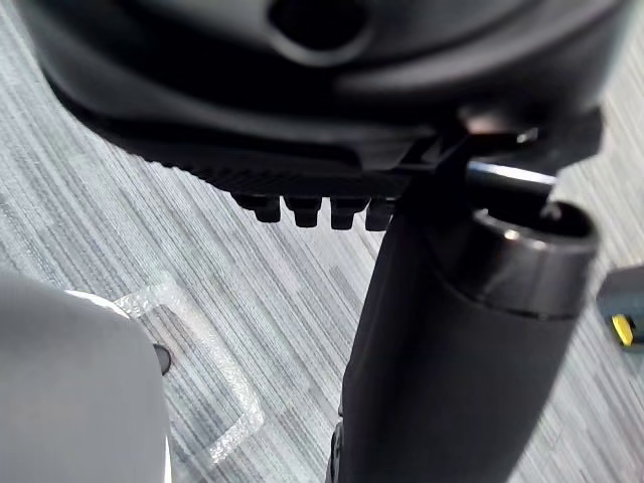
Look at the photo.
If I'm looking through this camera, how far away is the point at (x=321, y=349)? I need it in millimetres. 652 millimetres
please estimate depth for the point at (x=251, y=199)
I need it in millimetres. 124 millimetres
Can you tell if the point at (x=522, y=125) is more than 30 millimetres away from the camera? yes
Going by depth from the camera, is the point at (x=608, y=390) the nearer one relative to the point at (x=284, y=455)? no
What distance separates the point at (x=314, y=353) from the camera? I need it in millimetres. 645 millimetres
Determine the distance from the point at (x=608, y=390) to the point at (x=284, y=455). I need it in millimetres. 1372 millimetres
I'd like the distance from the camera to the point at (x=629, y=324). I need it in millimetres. 1163 millimetres
